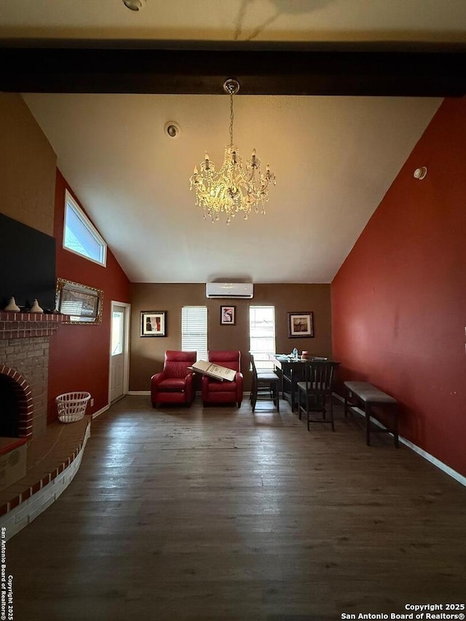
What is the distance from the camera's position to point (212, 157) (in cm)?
335

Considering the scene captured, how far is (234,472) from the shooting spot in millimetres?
2627

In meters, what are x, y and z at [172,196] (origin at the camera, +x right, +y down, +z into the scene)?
(-0.93, -1.76, 3.83)

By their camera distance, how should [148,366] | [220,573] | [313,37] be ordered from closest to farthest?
[220,573], [313,37], [148,366]

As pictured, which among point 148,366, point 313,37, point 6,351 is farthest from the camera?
point 148,366

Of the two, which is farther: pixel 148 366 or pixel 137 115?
pixel 148 366

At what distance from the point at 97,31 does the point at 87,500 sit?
4.03m

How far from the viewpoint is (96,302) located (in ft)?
14.4

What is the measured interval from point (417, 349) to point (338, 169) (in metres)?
2.60

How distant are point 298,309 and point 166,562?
16.5ft

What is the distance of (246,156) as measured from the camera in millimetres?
3355

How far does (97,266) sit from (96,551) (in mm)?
3986

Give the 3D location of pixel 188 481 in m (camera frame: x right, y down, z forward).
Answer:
(-0.44, 1.70, 2.47)

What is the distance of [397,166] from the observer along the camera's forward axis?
11.0 ft

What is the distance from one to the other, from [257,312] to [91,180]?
4013 millimetres

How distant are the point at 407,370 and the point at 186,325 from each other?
4.30 metres

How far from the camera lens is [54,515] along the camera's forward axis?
2045 millimetres

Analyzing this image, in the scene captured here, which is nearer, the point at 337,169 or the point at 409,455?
the point at 409,455

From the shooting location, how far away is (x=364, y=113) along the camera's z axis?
9.47 feet

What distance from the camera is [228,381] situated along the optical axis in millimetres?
4859

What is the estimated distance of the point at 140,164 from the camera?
3.43 m

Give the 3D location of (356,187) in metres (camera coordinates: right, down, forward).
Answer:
(1.82, -1.82, 3.68)

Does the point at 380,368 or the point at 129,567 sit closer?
the point at 129,567
